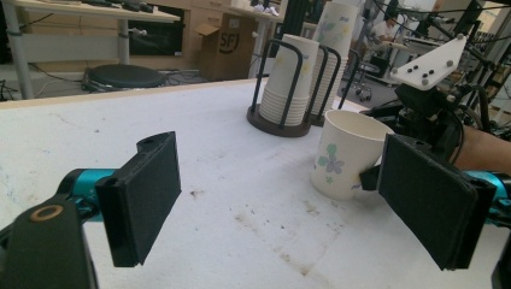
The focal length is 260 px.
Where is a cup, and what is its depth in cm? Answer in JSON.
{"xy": [350, 148], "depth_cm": 24.9}
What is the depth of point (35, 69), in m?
2.026
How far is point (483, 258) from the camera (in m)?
0.250
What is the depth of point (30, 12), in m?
1.598
